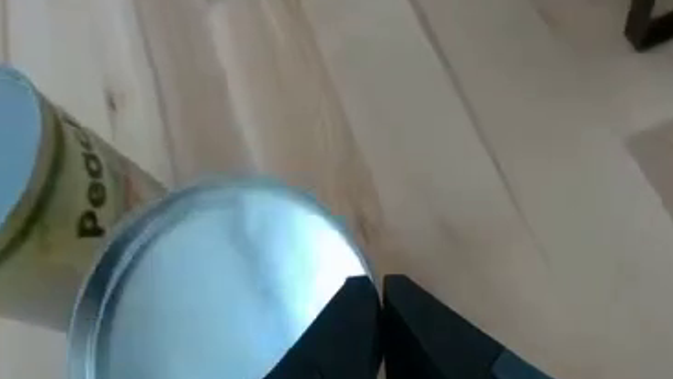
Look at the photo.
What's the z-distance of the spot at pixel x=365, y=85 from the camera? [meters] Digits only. 0.249
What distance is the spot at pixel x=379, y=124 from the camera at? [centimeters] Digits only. 24.0
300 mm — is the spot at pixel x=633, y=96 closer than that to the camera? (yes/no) yes
